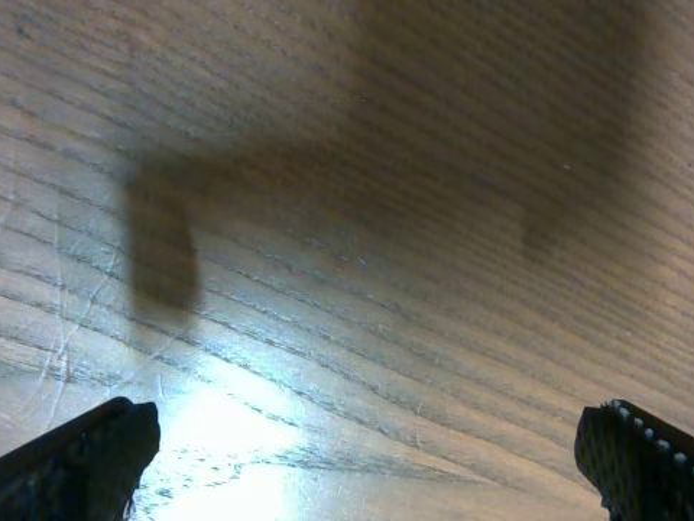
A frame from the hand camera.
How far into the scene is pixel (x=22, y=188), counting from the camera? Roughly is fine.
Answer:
11 cm.
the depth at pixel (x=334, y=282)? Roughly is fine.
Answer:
13 cm.
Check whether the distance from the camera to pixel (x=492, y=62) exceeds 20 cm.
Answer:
No.
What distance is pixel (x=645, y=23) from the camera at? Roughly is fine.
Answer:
12 cm.
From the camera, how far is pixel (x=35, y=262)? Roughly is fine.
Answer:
11 cm.
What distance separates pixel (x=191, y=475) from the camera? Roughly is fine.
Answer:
13 cm.
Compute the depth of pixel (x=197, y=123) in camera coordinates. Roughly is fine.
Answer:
11 cm.
